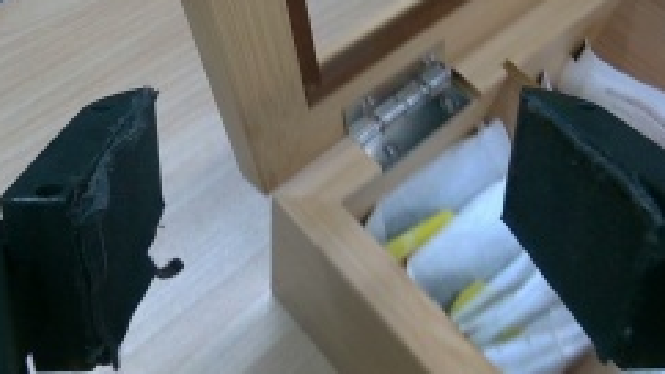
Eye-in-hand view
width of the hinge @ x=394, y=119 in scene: 1.8 centimetres
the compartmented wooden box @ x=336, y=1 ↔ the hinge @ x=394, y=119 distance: 14.0 centimetres
